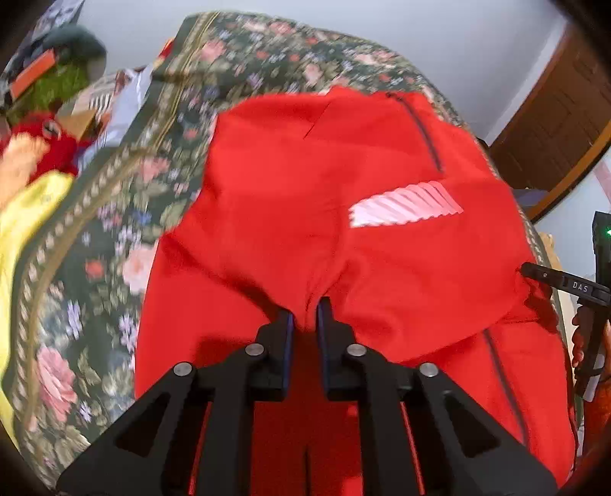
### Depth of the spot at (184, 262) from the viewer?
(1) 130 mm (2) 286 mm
1

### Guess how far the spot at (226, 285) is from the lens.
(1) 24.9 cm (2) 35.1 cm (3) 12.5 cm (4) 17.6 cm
3

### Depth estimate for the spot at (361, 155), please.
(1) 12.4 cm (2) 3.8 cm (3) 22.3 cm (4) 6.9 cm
3

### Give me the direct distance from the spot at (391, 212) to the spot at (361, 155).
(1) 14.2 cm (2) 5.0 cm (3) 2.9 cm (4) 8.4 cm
4

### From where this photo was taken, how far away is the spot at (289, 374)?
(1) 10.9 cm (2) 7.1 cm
2

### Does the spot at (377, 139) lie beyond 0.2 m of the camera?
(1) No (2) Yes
2

